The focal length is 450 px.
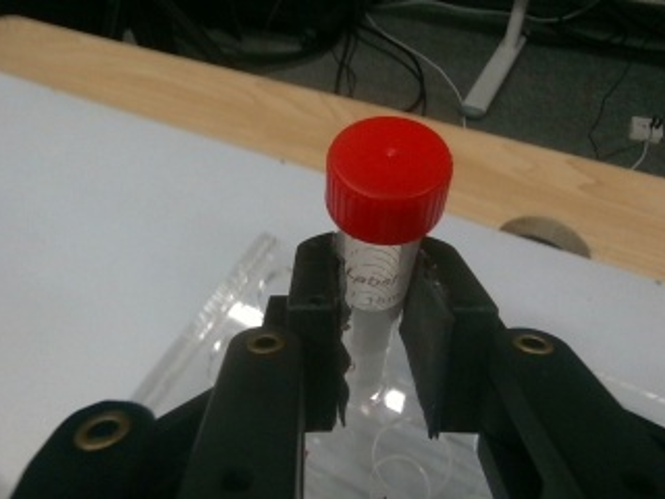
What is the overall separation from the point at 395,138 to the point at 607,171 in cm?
27.3

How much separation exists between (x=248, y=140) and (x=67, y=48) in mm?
235

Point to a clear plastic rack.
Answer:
[231,302]

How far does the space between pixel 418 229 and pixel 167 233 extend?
0.20 meters

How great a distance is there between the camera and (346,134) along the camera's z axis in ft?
0.21

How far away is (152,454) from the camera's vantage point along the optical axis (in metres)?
0.06

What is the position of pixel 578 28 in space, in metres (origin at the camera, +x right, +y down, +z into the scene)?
(0.827, -0.744, 1.514)

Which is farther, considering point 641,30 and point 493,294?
point 641,30

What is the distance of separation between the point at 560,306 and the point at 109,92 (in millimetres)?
359

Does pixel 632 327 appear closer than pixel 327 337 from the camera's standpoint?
No

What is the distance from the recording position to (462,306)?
72 mm

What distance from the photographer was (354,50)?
5.056 ft

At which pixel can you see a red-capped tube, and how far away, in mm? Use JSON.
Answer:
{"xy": [389, 181], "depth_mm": 59}

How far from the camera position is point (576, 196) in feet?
0.88

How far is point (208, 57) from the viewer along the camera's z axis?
1.37m

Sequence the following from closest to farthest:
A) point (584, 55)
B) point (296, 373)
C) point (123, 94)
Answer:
1. point (296, 373)
2. point (123, 94)
3. point (584, 55)

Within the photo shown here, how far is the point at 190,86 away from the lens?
0.36 metres

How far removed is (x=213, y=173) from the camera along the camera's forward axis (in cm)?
26.7

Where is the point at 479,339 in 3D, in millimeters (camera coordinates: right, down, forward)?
(24, 15, 73)
